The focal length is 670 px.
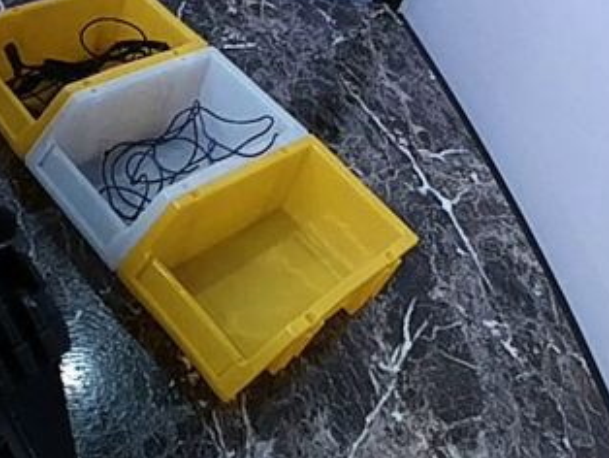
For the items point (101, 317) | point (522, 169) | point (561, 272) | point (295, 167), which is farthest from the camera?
point (522, 169)

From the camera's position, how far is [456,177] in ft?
2.241

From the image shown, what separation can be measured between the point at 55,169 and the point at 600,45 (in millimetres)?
515

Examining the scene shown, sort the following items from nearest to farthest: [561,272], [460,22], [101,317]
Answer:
1. [101,317]
2. [561,272]
3. [460,22]

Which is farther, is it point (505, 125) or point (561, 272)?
point (505, 125)

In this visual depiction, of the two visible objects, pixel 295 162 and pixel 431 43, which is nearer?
pixel 295 162

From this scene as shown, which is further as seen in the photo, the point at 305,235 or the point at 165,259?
the point at 305,235

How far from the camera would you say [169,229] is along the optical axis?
43.7 cm

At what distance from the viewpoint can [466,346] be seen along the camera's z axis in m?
0.544

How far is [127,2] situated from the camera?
1.907ft

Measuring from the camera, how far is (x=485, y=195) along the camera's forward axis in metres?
0.683

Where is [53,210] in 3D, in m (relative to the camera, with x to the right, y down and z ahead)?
(-0.193, -0.016, 0.487)

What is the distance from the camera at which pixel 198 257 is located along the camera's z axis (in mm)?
501

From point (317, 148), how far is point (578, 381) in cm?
31.9

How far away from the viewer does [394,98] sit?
735 mm

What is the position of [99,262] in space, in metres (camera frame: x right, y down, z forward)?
(-0.150, 0.024, 0.473)

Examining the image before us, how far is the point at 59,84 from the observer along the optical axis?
0.550 meters

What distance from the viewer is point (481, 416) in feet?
1.656

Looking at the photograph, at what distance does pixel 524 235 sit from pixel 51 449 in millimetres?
586

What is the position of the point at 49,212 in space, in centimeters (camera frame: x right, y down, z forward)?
(-19.6, -1.4, 48.6)

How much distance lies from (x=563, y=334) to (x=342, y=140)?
0.933ft

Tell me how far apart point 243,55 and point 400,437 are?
0.425 metres

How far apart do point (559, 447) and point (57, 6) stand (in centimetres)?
57.0
